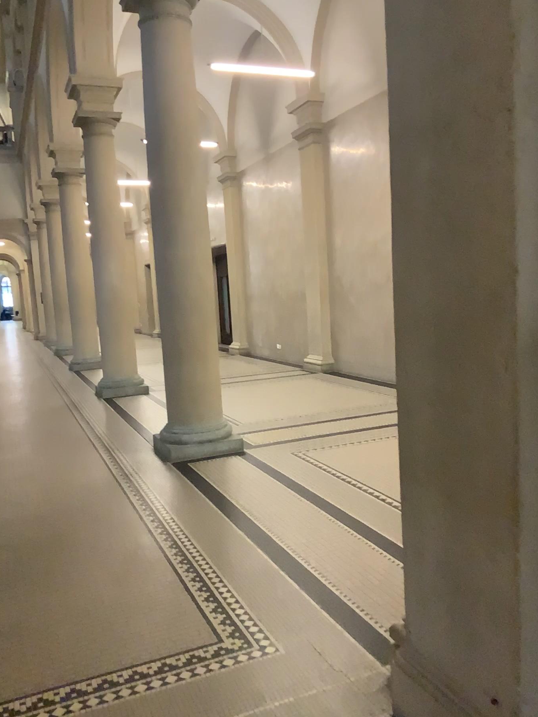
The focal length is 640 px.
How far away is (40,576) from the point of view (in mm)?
3553

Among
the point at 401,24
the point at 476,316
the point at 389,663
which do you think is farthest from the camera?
the point at 389,663

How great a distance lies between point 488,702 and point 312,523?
2.28 m

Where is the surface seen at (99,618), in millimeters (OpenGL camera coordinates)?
(-810, -1246, -3045)

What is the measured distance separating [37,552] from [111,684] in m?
1.58

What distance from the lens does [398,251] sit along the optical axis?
201cm

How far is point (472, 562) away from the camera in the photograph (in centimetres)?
181

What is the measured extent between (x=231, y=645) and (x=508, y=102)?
2.34 metres

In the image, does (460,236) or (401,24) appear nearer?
(460,236)

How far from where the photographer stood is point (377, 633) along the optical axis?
9.12ft

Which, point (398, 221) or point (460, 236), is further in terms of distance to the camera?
point (398, 221)

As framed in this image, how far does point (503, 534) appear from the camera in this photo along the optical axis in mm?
1689

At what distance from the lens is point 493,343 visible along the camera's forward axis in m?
1.66

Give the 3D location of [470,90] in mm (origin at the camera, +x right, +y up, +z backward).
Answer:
(520, 694, -1643)

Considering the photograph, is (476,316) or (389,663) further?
(389,663)

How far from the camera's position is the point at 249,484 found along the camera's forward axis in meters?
4.84

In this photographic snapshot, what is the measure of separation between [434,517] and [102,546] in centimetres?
255

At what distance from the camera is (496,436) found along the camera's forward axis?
1.68m

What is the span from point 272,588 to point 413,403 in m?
1.66

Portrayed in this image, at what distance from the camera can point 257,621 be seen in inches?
115

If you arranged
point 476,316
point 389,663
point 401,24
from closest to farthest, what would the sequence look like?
1. point 476,316
2. point 401,24
3. point 389,663

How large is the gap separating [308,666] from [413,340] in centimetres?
144

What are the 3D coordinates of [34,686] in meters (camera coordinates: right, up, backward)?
(-0.93, -1.31, -2.53)
